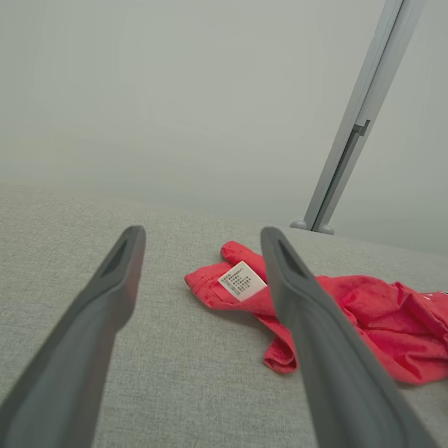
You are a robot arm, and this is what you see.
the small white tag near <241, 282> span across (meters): 0.029
